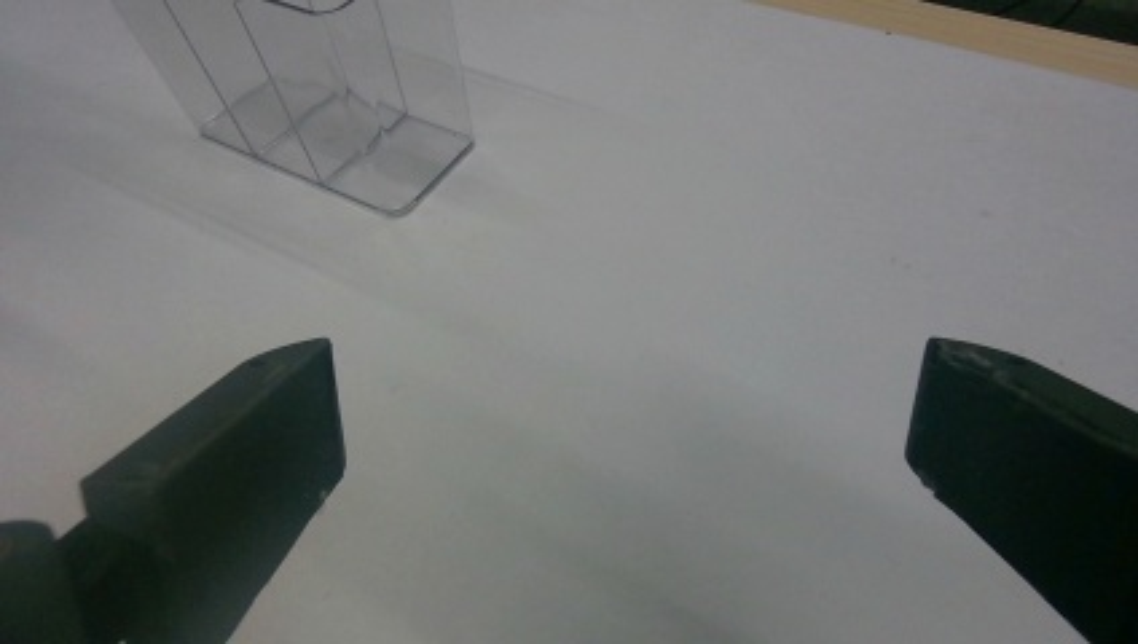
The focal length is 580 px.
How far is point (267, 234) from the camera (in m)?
0.24
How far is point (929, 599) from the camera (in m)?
0.15
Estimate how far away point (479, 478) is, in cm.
17.6
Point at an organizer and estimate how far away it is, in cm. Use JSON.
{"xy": [315, 81], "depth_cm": 19.6}
